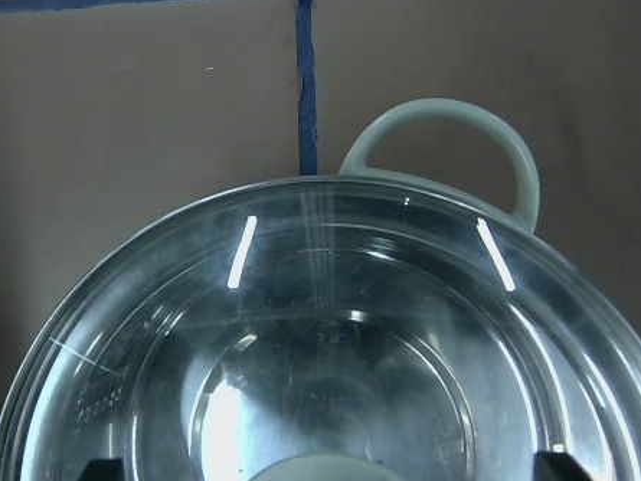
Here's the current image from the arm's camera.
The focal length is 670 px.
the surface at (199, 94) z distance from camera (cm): 36.6
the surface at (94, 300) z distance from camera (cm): 24.0
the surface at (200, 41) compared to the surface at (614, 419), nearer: surface at (614, 419)
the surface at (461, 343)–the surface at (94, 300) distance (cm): 15.9
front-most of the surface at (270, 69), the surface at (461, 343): surface at (461, 343)
